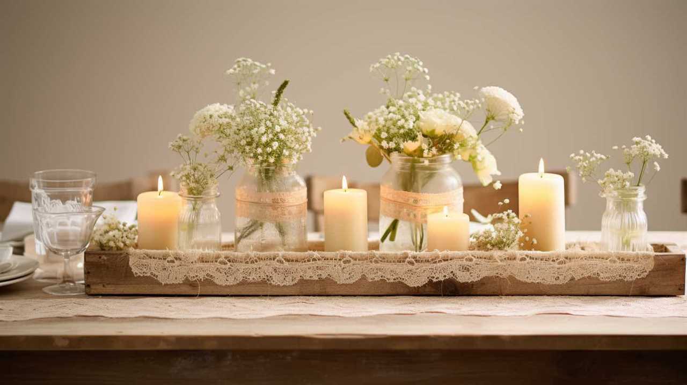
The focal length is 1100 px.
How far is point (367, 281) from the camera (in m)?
1.544
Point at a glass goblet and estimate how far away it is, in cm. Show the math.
Pixel: (67, 239)
Edge pixels: (63, 295), (70, 205)
Apparent span = sqrt((70 - 63)^2 + (295 - 205)^2) = 90 px
True span ≈ 12.6 cm
Depth = focal length * true span / apparent span = 1100 * 12.6 / 90 = 154.0 cm
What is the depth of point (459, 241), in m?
1.561
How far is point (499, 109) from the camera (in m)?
1.542
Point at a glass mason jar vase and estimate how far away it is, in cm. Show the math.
Pixel: (416, 199)
Edge pixels: (383, 250), (444, 154)
Apparent span = sqrt((444 - 383)^2 + (250 - 154)^2) = 114 px
True span ≈ 16.2 cm
Depth = focal length * true span / apparent span = 1100 * 16.2 / 114 = 156.3 cm
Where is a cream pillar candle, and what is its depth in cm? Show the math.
Pixel: (542, 210)
Edge pixels: (539, 160), (547, 250)
Apparent span = sqrt((547 - 539)^2 + (250 - 160)^2) = 90 px
True span ≈ 13.1 cm
Depth = focal length * true span / apparent span = 1100 * 13.1 / 90 = 160.1 cm
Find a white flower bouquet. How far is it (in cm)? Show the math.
Pixel: (431, 125)
Edge pixels: (348, 120), (520, 129)
Apparent span = sqrt((520 - 348)^2 + (129 - 120)^2) = 172 px
True span ≈ 24.9 cm
Depth = focal length * true span / apparent span = 1100 * 24.9 / 172 = 159.2 cm
